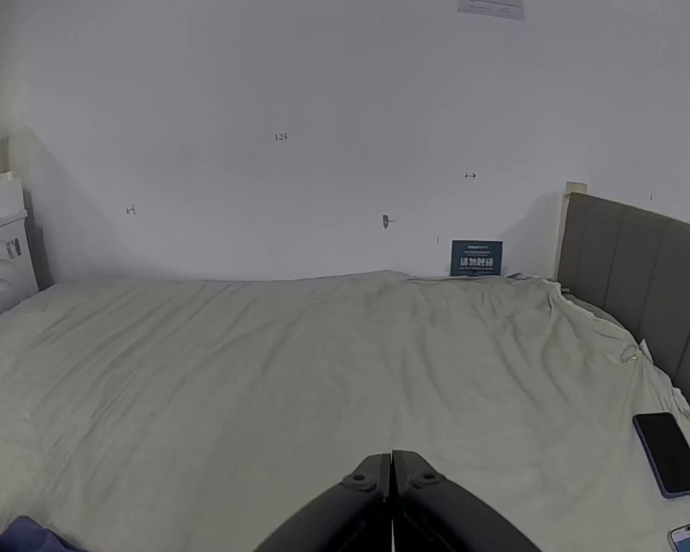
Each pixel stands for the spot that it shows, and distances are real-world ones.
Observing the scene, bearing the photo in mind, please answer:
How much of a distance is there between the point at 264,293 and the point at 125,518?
2.507 feet

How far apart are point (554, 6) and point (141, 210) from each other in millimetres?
1662

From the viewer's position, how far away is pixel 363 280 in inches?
44.35

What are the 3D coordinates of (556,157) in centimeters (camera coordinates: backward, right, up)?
(-101.3, 69.8, 41.7)

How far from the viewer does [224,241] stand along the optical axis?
1.243 metres

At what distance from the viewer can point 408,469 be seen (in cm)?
8.7

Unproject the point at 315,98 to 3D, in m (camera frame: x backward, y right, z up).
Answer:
(-1.061, -0.108, 0.568)

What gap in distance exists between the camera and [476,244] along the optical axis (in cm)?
114.3

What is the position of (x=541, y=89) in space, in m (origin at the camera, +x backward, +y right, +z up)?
(-0.951, 0.620, 0.636)

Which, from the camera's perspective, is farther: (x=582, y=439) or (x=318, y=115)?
(x=318, y=115)

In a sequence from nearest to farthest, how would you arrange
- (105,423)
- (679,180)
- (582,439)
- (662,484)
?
(662,484) < (582,439) < (105,423) < (679,180)

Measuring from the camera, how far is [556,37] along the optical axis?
878 mm

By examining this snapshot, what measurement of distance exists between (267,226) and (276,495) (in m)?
0.952

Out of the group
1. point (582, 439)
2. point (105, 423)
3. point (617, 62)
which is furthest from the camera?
point (617, 62)

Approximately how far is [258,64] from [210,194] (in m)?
0.472

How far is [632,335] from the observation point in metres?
0.585

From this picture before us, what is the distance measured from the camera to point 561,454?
382 mm

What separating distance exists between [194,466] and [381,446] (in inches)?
10.52

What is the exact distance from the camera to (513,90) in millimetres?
969

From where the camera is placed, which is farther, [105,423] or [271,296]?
[271,296]

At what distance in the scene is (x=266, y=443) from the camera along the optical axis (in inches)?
18.46

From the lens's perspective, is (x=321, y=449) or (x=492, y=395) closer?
(x=321, y=449)

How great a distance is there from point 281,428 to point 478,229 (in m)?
0.918
